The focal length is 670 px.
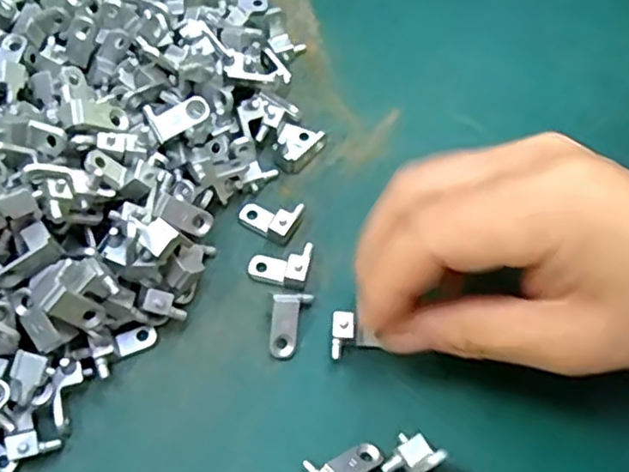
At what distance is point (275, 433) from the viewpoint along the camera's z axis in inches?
9.23

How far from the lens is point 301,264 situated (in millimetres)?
253

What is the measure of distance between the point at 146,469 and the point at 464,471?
0.357ft

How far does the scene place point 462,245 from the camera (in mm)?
190

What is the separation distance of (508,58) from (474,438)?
0.580 feet

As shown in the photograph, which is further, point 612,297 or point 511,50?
point 511,50

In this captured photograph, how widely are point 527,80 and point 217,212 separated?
15.4cm

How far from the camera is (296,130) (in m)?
0.290

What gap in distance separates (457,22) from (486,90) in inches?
1.71

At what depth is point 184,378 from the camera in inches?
9.58

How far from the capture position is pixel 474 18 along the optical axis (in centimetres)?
32.9

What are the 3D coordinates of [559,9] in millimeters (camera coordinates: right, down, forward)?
(121, -112, 333)

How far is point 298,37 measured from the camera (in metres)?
0.318

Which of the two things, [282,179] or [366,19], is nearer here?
[282,179]

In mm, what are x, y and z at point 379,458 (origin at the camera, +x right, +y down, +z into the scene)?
(22, 76, 230)

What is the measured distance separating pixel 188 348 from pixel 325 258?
63 mm

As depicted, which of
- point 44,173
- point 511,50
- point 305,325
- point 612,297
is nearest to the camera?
point 612,297

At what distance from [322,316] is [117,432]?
0.276ft

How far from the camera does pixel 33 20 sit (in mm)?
275

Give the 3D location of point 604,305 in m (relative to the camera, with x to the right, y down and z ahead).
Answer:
(0.082, 0.020, 0.192)

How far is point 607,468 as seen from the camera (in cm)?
23.6

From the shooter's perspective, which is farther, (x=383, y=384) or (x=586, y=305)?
(x=383, y=384)

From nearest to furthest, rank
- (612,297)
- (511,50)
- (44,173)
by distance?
1. (612,297)
2. (44,173)
3. (511,50)
